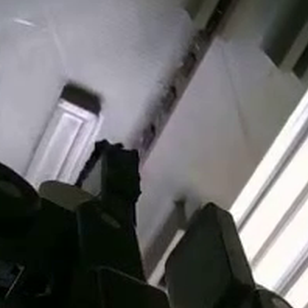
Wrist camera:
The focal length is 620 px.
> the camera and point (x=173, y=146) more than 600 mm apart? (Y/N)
N.
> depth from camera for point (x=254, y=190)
283 mm.
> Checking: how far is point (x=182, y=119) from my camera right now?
261 mm.
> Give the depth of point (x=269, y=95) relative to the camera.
259 mm.
